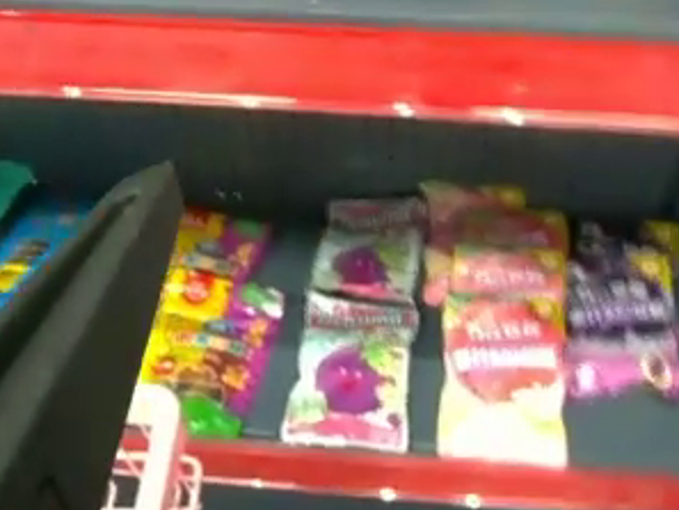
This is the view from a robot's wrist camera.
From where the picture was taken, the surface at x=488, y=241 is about 0.756 m away.
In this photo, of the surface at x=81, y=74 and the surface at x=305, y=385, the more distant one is the surface at x=305, y=385.
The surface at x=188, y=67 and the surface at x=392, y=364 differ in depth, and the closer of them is the surface at x=188, y=67.
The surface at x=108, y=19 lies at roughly 0.352 m from the camera.
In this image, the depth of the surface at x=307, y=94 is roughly 0.349 m.
